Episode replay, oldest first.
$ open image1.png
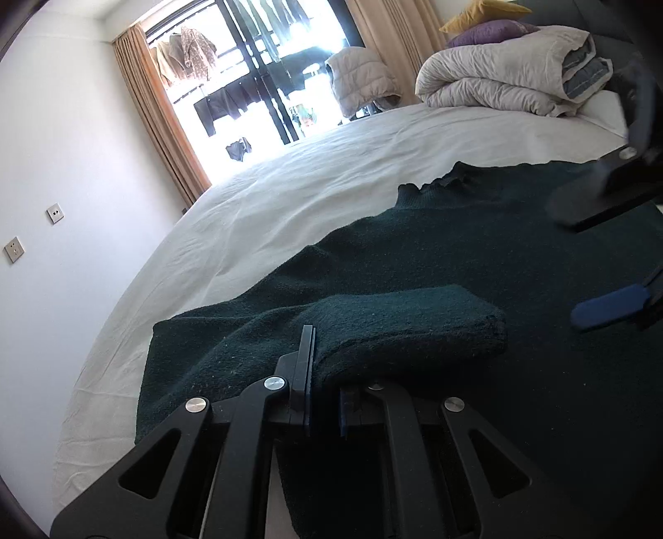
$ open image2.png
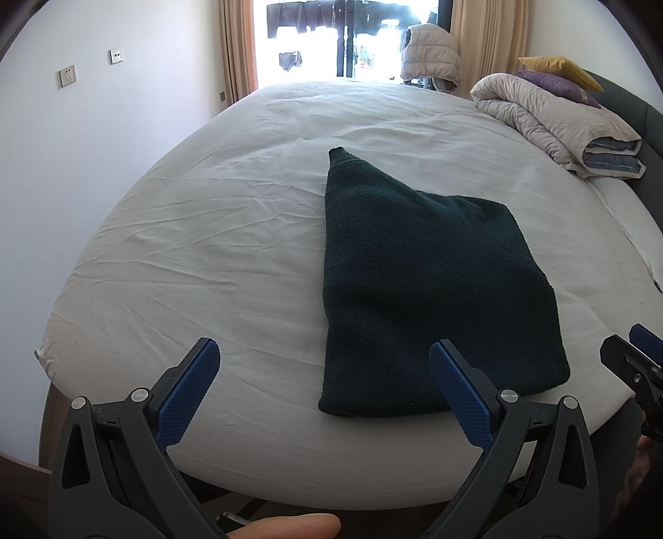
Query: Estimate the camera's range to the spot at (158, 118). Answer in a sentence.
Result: The camera is 1092 mm from the spot at (158, 118).
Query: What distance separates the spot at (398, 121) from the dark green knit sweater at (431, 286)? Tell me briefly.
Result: Straight line: 647 mm.
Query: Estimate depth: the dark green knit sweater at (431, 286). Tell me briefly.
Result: Maybe 202 mm.
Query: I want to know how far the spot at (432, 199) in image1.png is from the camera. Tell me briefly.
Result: Depth: 268 mm.
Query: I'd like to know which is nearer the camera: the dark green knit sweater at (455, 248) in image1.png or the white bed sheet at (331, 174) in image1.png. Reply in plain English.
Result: The dark green knit sweater, by the look of it.
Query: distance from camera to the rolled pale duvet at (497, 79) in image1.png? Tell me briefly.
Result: Maybe 602 mm.
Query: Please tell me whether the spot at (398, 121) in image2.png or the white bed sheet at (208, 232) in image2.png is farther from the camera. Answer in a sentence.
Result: The spot at (398, 121) in image2.png is further.
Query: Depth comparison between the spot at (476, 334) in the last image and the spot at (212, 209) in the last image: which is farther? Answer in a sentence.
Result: My answer is the spot at (212, 209) in the last image.
